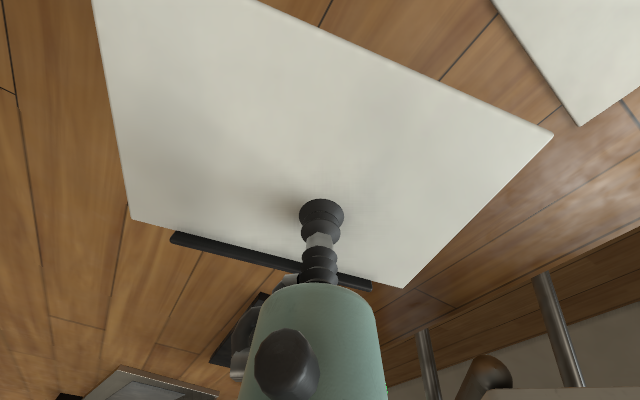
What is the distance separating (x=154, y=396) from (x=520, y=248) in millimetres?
1337

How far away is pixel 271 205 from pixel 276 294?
5.8cm

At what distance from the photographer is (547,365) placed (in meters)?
2.013

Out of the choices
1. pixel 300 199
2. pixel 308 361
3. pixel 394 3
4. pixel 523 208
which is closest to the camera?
pixel 308 361

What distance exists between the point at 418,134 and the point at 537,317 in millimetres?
2824

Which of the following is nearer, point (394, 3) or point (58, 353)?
point (394, 3)

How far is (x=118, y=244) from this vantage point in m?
0.409

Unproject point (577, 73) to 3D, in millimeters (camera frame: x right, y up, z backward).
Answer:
(257, 126, -225)

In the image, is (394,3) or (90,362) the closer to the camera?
(394,3)

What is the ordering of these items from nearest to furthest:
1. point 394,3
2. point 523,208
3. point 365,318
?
1. point 365,318
2. point 394,3
3. point 523,208

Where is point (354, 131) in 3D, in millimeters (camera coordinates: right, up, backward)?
(15, 29, -96)

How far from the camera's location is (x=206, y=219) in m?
0.128

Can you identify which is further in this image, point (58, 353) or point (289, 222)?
point (58, 353)

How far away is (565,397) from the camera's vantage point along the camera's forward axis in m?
0.288

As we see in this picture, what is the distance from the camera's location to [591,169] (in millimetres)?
291

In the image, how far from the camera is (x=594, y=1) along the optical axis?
0.194 meters

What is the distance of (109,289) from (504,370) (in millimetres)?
755

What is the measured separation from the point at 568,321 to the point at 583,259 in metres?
0.913

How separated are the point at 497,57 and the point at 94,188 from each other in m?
0.539

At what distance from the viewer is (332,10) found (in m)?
0.207

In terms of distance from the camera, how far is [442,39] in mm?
217

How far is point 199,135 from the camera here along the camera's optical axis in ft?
0.326

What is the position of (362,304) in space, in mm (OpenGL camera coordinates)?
(13, -32, -69)
